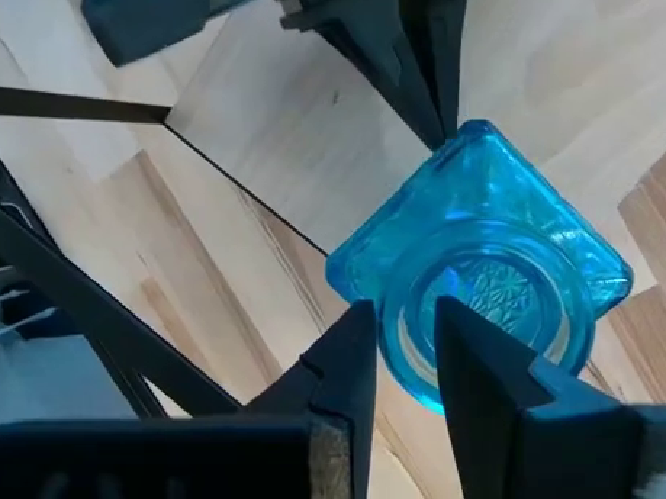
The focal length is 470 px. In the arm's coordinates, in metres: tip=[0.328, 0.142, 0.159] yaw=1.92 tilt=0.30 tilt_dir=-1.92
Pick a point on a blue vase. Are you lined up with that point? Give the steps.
Blue vase: at (486, 264)
Where the gripper would land: (448, 222)
Error right in the picture ≈ 0.018 m
Error up in the picture ≈ 0.008 m (measured parallel to the ground, though from here the point appears below the landing spot)
Picture right, in the arm's axes = (cos(yaw), sin(yaw)) = (cos(1.92), sin(1.92)) = (-0.342, 0.940)
Picture up, in the arm's axes = (-sin(yaw), cos(yaw)) = (-0.940, -0.342)
Move = error right × picture right + error up × picture up = 0.018 × (-0.342, 0.940) + 0.008 × (-0.940, -0.342) = (-0.014, 0.014) m
New position = tip + move = (0.328, 0.142) + (-0.014, 0.014) = (0.314, 0.156) m
Distance to move = √((-0.014)² + 0.014²) = 0.01980 m
Lined up (within 0.02 m)? 0.01980 < 0.02, so yes
